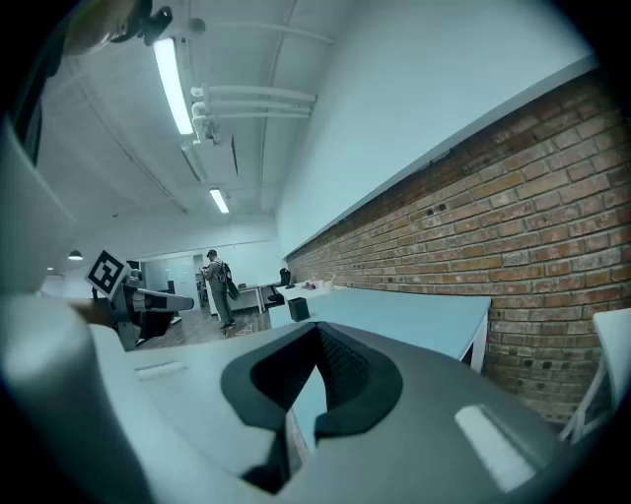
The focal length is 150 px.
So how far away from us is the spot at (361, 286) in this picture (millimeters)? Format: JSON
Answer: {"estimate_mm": 1271}
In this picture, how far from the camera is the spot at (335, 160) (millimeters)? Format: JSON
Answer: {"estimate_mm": 1114}
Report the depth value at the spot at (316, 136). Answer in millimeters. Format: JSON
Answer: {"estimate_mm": 1320}
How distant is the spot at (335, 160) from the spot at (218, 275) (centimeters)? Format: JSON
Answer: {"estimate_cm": 291.3}
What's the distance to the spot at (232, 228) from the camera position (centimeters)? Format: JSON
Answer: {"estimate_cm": 423.7}
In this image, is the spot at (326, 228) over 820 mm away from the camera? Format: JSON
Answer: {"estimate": true}
